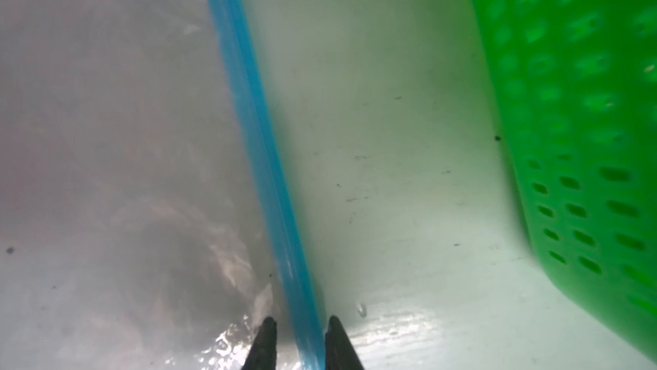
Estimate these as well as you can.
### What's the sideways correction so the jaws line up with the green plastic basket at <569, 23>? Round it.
My estimate is 6 centimeters to the right.

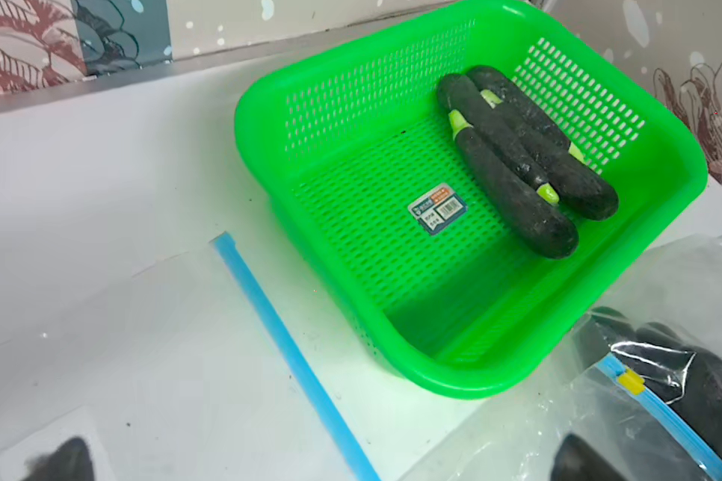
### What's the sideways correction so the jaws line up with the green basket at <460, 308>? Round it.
My estimate is 12 centimeters to the right.

